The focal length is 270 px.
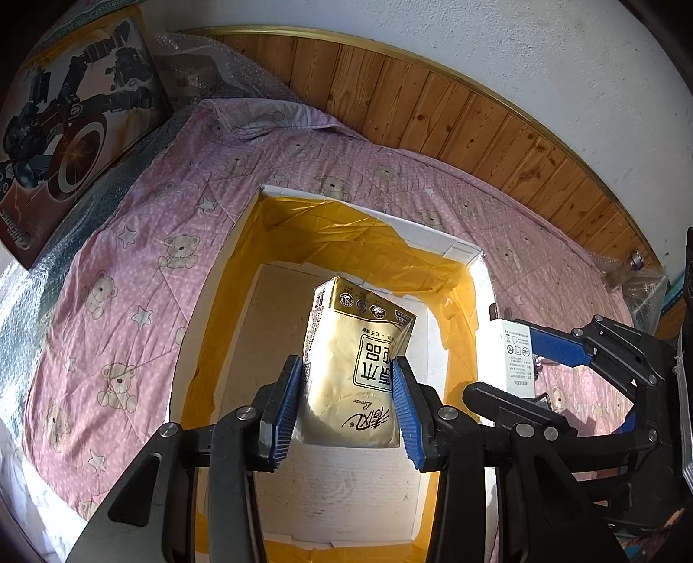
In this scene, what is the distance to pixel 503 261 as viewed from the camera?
0.43 m

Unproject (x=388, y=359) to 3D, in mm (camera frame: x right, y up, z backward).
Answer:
(19, -29, -116)

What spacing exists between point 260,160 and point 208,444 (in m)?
0.43

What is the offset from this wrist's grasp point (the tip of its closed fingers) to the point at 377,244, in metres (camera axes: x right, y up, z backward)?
(0.032, 0.083, -0.129)

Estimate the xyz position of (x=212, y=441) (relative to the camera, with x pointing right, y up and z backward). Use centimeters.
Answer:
(-3.8, -4.3, -6.2)

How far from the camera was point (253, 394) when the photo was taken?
230 millimetres

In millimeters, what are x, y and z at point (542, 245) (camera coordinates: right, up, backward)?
(490, 120, -525)

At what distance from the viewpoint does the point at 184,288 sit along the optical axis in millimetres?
265

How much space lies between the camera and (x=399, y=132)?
0.49m

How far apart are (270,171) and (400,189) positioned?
0.748 feet

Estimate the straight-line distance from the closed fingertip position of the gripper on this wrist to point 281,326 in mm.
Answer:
154

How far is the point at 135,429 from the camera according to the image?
0.580ft

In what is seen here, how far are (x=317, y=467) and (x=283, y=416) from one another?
180 millimetres

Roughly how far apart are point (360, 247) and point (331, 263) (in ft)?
0.14

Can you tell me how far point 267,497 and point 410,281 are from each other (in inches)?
10.81

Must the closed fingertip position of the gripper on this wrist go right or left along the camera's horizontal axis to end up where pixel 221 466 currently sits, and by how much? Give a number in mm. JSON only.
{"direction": "left", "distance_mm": 32}

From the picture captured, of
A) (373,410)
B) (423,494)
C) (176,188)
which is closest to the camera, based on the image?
(373,410)

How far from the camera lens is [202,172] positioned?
0.34 meters

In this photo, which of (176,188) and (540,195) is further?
(540,195)

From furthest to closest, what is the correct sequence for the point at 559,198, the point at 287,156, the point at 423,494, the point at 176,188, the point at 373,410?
the point at 559,198 > the point at 287,156 > the point at 176,188 > the point at 423,494 > the point at 373,410

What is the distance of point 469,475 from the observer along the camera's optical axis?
0.165ft

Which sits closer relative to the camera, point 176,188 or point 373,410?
point 373,410

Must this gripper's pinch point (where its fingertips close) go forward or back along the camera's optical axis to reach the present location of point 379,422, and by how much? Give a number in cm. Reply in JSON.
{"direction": "back", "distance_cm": 2.5}

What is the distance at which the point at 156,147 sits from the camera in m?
0.33

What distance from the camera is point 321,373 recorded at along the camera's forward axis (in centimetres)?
10.4

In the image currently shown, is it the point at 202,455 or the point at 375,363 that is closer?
the point at 202,455
